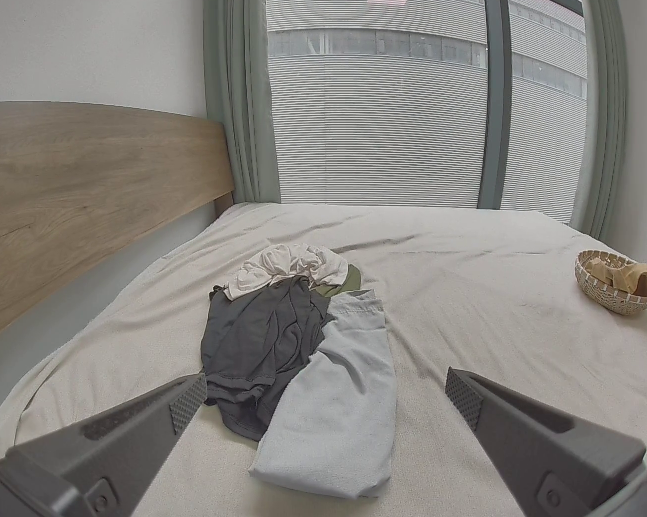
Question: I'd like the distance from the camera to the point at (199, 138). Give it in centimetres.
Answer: Roughly 100.3 centimetres.

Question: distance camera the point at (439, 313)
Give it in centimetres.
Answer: It's 52.1 centimetres away.

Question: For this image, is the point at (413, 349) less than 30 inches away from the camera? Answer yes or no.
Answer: yes

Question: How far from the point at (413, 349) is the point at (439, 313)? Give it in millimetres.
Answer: Estimated: 136 millimetres.

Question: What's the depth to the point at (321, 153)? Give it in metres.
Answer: Roughly 1.406 metres from the viewpoint.

